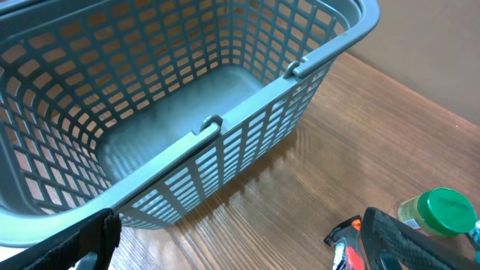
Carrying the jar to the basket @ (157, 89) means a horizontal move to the left in the frame.
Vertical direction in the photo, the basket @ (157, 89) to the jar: down.
